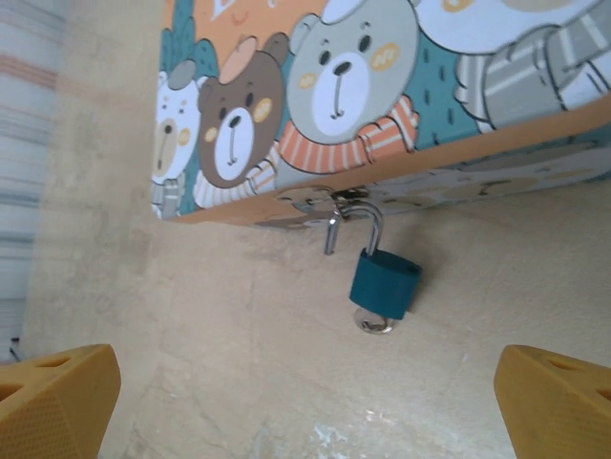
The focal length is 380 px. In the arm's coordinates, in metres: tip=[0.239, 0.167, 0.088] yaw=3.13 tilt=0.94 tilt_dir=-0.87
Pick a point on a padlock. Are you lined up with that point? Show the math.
Padlock: at (387, 279)
Spot straight below the gripper: (437, 340)
Gap right in the picture ≈ -0.010 m
Gap up in the picture ≈ 0.024 m
Picture right, in the arm's axes = (cos(yaw), sin(yaw)) = (cos(3.13), sin(3.13)) = (-1.000, 0.012)
Picture up, in the arm's axes = (-sin(yaw), cos(yaw)) = (-0.012, -1.000)
Move = gap right × picture right + gap up × picture up = -0.010 × (-1.000, 0.012) + 0.024 × (-0.012, -1.000) = (0.010, -0.024) m
Goal = tip + move = (0.239, 0.167) + (0.010, -0.024) = (0.249, 0.143) m
Distance to move = √(0.010² + (-0.024)²) = 0.026 m
Lined up (within 0.02 m)? 0.026 ≥ 0.02, so no
